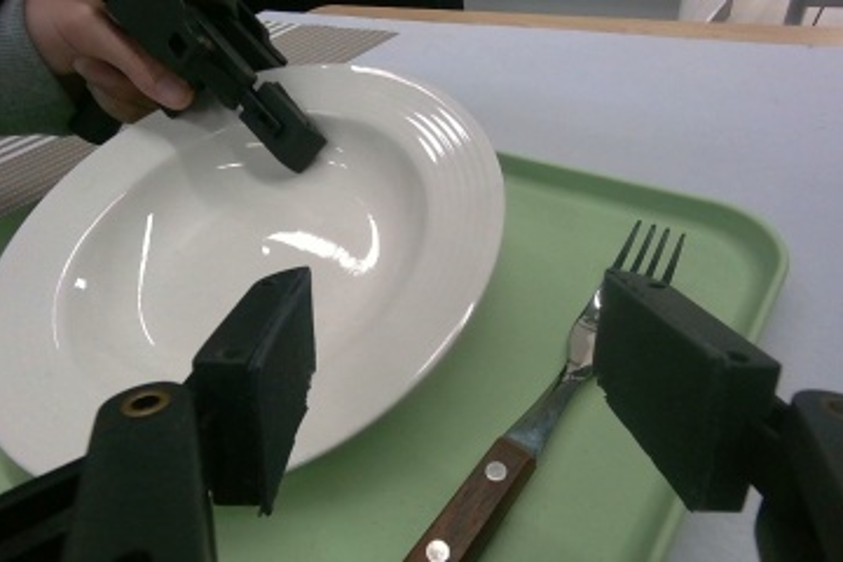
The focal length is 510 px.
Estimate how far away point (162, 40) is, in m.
0.221
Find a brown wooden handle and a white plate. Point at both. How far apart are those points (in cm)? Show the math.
Brown wooden handle: pixel (455, 537), depth ≈ 13.3 cm
White plate: pixel (181, 216), depth ≈ 25.0 cm
Difference in the image plane ≈ 15.9 cm
Depth difference = 25.0 - 13.3 = 11.7 cm
Straight-line distance = √(difference in the image plane² + depth difference²) = √(15.9² + 11.7²) = 19.7 cm
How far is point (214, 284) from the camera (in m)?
0.226
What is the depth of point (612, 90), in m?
0.336
